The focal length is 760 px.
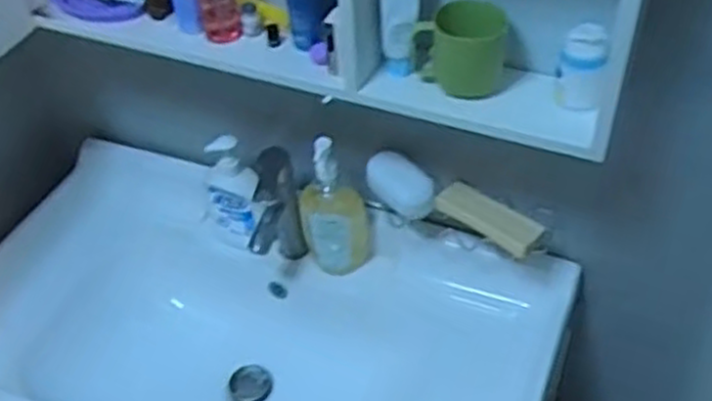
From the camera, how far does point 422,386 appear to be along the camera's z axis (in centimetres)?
106.1

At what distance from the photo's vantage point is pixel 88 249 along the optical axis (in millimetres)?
1221

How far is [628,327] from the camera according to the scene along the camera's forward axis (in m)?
1.31

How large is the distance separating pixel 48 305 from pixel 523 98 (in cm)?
81.4

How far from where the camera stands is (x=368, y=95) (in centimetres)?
87.2

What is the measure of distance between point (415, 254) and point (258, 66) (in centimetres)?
37.2

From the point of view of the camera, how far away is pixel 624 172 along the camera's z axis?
1.11m

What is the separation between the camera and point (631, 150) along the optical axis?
1085 mm

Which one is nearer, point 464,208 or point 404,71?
point 404,71

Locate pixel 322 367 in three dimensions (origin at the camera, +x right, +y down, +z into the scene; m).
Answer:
(-0.052, 0.257, 1.170)

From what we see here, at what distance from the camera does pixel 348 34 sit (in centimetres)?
78.8

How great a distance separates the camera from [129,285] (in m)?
1.21

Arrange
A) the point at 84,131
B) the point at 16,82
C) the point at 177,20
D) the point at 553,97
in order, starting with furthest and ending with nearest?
the point at 84,131
the point at 16,82
the point at 177,20
the point at 553,97

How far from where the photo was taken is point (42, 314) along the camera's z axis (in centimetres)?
118.5

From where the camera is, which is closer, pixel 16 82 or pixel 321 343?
pixel 16 82

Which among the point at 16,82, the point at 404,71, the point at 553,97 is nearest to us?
the point at 553,97

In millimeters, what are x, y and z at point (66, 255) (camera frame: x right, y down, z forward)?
(-466, 89, 1219)

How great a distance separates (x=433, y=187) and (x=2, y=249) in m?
0.71

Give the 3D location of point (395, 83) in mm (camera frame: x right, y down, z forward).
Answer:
(45, -134, 869)

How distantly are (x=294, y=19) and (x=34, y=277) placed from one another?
635 millimetres

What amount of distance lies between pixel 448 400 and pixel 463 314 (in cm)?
12.2

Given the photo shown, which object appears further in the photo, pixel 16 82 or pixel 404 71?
pixel 16 82

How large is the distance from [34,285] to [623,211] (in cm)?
92.3
